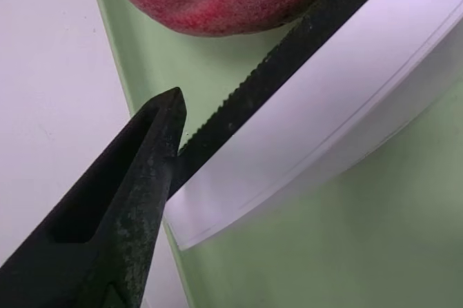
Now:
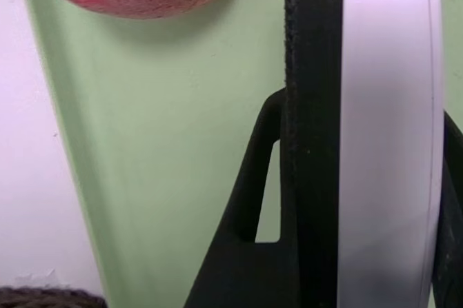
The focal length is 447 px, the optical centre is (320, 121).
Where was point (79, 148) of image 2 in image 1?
hidden
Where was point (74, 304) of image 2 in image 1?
out of view
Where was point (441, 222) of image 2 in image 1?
on the gripper
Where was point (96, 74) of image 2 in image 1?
hidden
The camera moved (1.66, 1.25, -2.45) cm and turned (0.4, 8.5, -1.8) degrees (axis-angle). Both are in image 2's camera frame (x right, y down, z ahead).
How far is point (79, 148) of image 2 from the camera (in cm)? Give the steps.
Same point in image 1: hidden, so can't triangulate
Estimated depth ≈ 21.3 cm
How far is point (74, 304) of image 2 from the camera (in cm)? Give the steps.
Same point in image 1: out of view, so can't triangulate
Estimated depth ≈ 23.3 cm
